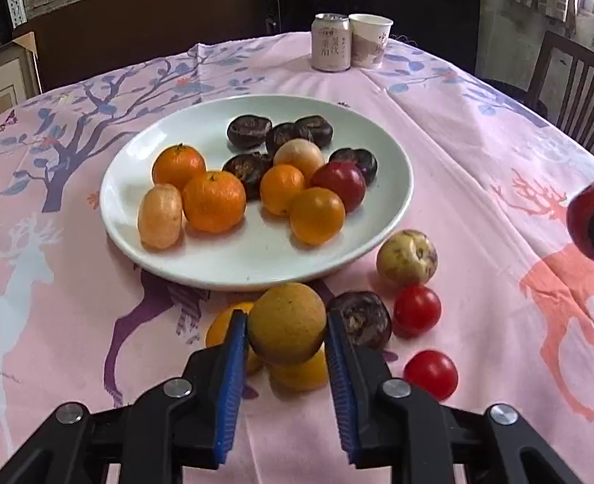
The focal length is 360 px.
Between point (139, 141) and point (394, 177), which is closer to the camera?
point (394, 177)

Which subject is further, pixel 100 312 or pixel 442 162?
pixel 442 162

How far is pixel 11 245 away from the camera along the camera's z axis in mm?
248

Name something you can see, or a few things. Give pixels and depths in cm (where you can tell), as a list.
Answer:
- pink-clothed table (464,128): 38.1 cm
- wooden chair (586,99)

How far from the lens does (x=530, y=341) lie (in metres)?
0.196

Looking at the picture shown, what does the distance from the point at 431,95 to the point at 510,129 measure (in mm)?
122

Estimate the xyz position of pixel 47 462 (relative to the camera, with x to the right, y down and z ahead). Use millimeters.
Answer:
(-52, 47, 51)

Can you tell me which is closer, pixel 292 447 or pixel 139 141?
pixel 292 447

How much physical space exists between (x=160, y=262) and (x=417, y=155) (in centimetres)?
27.1

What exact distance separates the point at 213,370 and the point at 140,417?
27 millimetres

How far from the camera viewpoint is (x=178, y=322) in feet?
0.710

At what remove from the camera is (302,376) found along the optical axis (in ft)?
0.559

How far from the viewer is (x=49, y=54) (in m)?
0.859

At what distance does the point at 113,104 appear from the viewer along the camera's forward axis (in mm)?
463

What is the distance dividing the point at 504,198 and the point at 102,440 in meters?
0.351

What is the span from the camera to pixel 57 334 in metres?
0.200

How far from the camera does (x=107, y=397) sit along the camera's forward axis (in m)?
0.175

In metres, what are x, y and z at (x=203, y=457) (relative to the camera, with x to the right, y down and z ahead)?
(-0.019, 0.046, 0.064)
